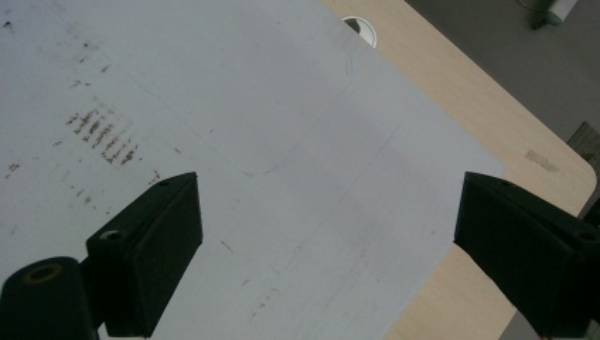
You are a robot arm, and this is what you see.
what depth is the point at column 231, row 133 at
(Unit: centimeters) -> roughly 31.8 centimeters
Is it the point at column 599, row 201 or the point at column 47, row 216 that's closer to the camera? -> the point at column 47, row 216
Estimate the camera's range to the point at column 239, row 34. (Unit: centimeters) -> roughly 33.2 centimeters
